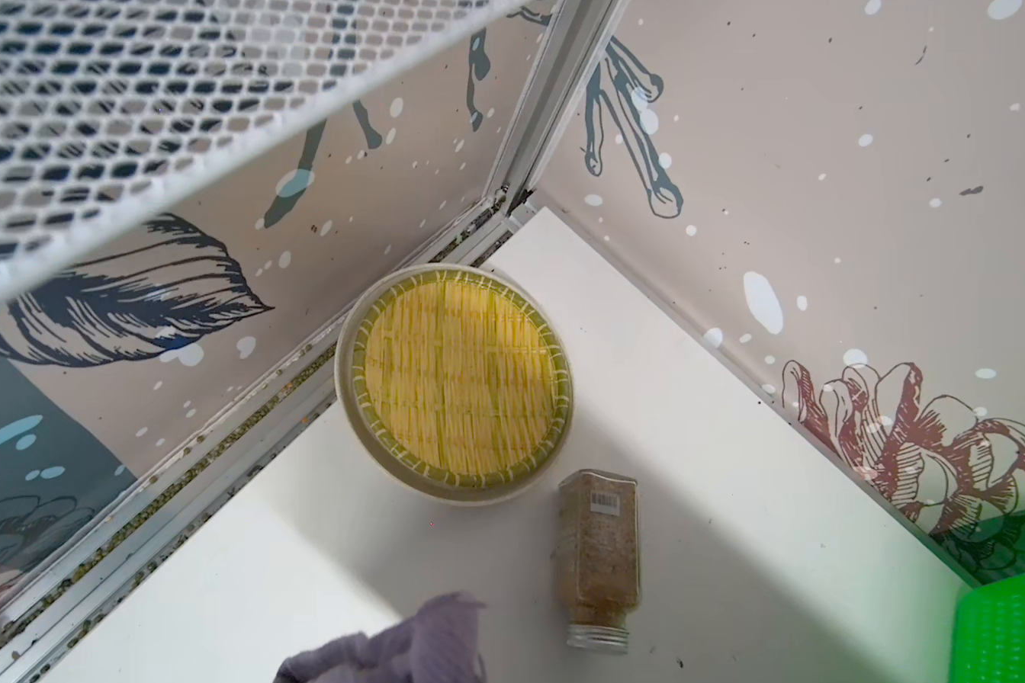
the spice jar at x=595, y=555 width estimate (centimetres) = 5.7
